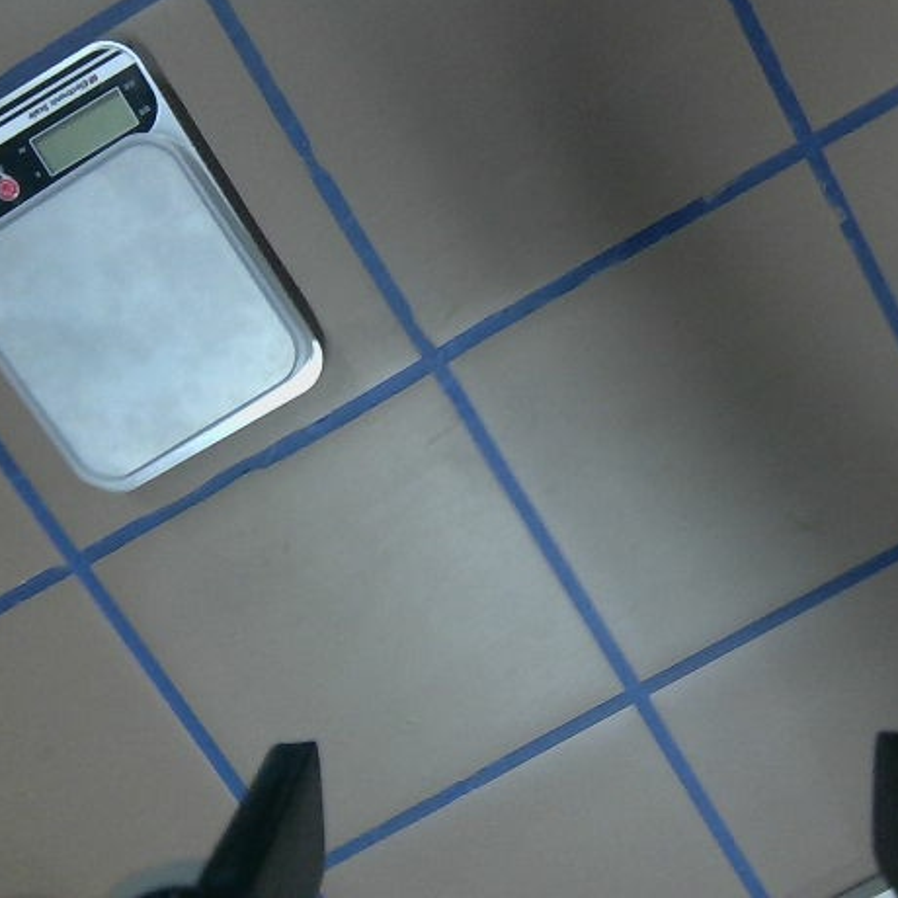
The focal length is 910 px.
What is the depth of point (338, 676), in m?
0.542
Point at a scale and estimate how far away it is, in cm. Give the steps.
Pixel: (110, 268)
Endpoints: (0, 99), (216, 441)
Span in the image = √((216 − 0)² + (441 − 99)²) = 404 px
Actual span ≈ 20.4 cm
Depth = focal length × actual span ÷ span in the image = 910 × 20.4 ÷ 404 = 46.0 cm
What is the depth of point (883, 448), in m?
0.529
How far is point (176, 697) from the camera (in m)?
0.541
